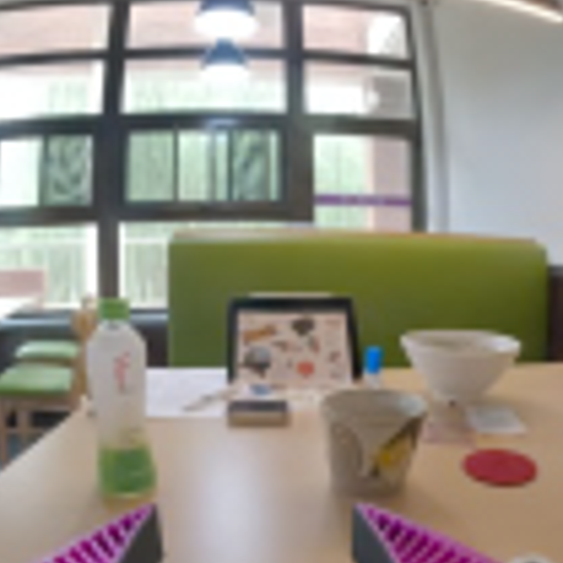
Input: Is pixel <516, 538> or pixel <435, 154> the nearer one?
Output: pixel <516, 538>
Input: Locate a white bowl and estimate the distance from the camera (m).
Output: <462, 370>, 0.7m
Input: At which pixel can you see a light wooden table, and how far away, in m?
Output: <278, 484>, 0.4m
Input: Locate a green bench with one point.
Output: <359, 278>
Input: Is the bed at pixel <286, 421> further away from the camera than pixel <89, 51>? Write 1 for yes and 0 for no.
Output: There isn't a bed in this view.
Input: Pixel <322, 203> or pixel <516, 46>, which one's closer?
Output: pixel <516, 46>
